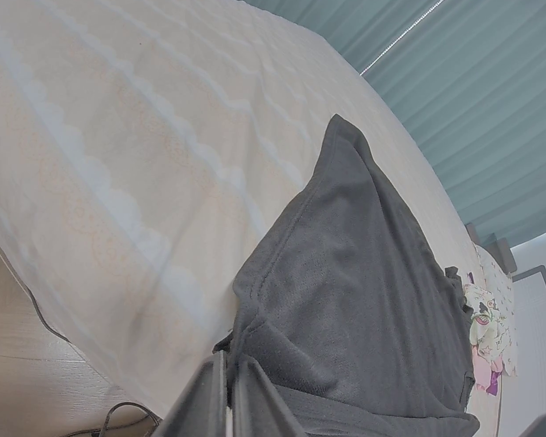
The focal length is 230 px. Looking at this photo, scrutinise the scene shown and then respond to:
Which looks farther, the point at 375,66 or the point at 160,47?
the point at 375,66

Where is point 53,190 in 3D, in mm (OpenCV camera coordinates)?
(-115, -19, 88)

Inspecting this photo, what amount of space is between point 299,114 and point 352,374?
11.42 inches

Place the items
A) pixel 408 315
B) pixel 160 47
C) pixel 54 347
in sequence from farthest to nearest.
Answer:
1. pixel 54 347
2. pixel 408 315
3. pixel 160 47

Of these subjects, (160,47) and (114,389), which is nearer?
(160,47)

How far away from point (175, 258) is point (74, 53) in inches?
7.72

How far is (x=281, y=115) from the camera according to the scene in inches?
10.37

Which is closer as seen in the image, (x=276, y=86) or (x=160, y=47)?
(x=160, y=47)

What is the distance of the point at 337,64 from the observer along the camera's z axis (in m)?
0.785

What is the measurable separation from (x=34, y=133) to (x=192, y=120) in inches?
4.44

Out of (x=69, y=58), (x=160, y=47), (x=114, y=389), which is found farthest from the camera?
(x=114, y=389)

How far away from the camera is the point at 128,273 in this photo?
9.8 cm

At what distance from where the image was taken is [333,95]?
0.455 metres

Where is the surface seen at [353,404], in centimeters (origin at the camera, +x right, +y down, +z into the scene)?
(6.7, 13.4, 13.7)

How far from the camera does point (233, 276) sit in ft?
0.429

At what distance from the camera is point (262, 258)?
14.4cm

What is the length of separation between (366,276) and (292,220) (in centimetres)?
9.1

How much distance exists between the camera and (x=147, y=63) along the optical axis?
0.168m

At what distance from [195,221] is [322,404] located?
144 millimetres

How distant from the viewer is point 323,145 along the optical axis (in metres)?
0.284

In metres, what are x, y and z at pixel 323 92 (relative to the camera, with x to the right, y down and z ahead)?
(0.104, -0.243, 0.424)

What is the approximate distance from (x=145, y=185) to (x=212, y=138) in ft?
0.239

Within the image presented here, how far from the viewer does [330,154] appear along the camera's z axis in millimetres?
272
